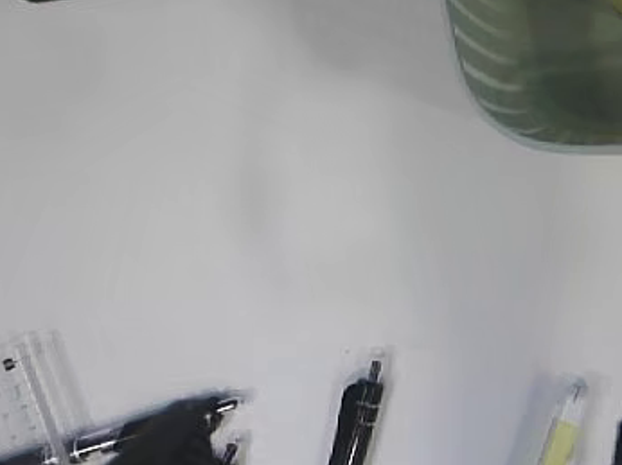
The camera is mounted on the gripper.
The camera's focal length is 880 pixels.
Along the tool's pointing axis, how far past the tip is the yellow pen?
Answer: Approx. 16.9 cm
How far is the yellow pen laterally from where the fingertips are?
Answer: Right by 6.0 cm
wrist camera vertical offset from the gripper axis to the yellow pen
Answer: Down by 14.4 cm
